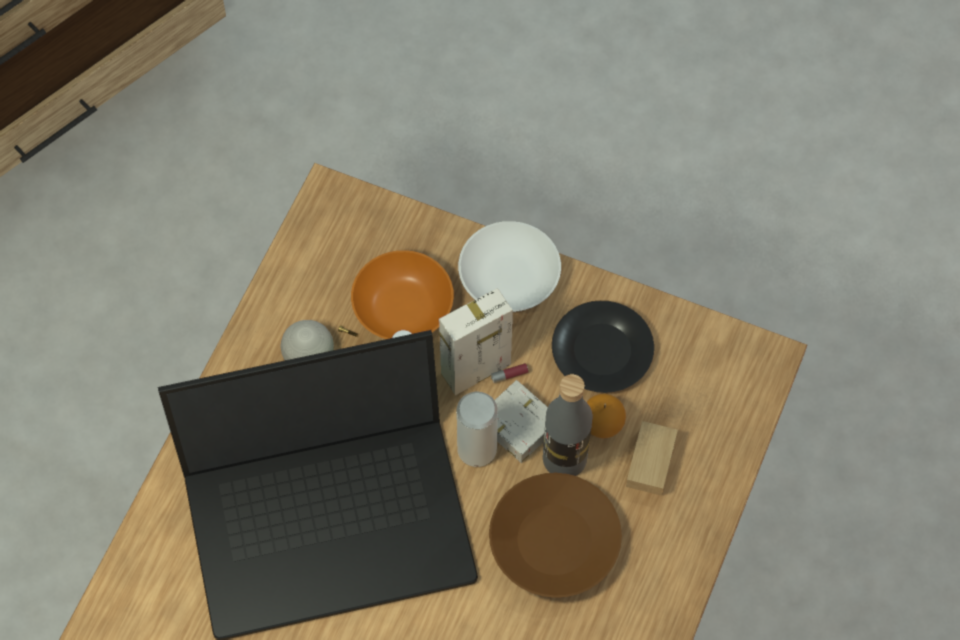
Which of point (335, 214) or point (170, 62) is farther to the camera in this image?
point (170, 62)

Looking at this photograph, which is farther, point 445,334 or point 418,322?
point 418,322

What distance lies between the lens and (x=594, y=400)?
2.714 m

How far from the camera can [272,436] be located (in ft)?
8.769

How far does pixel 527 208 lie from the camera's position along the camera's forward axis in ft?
12.330

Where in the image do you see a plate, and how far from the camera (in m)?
(603, 345), 2.803 m

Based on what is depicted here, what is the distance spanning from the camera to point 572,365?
9.129 ft

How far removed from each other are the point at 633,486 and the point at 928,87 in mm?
1500

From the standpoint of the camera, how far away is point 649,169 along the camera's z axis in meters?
3.797

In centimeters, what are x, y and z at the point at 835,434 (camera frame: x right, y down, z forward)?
(62.2, 20.0, 355.5)

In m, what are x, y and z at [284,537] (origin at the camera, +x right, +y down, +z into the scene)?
(-0.256, 0.285, 2.667)

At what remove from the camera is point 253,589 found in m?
2.634

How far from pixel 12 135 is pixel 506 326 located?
1285 millimetres

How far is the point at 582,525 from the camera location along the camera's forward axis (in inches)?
105.66

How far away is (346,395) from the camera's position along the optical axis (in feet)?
8.641

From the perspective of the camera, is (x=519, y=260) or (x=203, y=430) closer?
(x=203, y=430)

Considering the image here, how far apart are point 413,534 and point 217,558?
0.845 ft

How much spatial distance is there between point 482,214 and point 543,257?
90.9 cm
